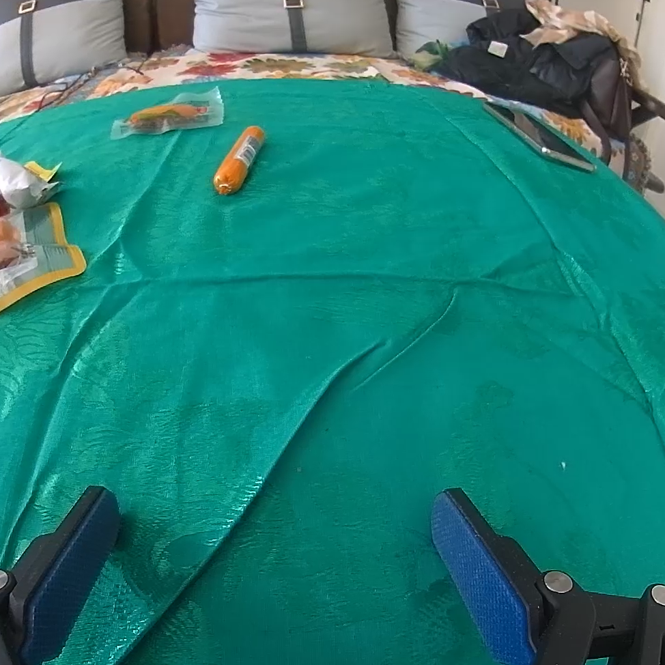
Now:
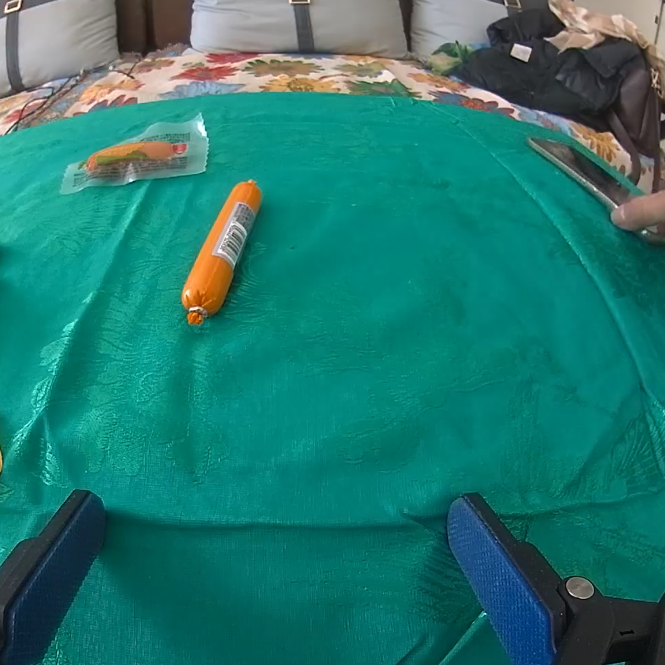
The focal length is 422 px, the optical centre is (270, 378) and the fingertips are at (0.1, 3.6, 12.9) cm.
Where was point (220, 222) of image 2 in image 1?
[237, 146]
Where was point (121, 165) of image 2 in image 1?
[158, 120]
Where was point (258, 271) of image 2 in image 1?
[265, 173]
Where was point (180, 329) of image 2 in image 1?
[213, 199]
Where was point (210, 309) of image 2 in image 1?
[233, 187]
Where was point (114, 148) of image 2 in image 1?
[151, 109]
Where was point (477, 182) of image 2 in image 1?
[430, 133]
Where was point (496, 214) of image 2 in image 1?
[442, 150]
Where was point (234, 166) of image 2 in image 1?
[244, 122]
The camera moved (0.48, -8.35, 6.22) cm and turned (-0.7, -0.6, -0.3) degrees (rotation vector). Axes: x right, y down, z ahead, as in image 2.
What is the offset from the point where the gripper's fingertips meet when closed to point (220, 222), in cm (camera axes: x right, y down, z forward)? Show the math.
Same point in image 1: (237, 146)
Lens distortion: too large to triangulate
Depth: about 17.4 cm
Right of the camera: about -2.2 cm
Down from the camera: about -6.8 cm
Offset = (right, down, depth) - fingertips = (-2.2, -6.8, 17.4) - (0.1, 3.6, 12.9) = (-2.3, -10.4, 4.5) cm
Between the fingers? no
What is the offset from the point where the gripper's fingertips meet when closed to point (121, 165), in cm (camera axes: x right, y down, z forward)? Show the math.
Same point in image 1: (158, 120)
Lens distortion: too large to triangulate
Depth: about 22.5 cm
Right of the camera: about -9.2 cm
Down from the camera: about -13.1 cm
Offset = (right, down, depth) - fingertips = (-9.2, -13.1, 22.5) - (0.1, 3.6, 12.9) = (-9.3, -16.7, 9.6) cm
Between the fingers? no
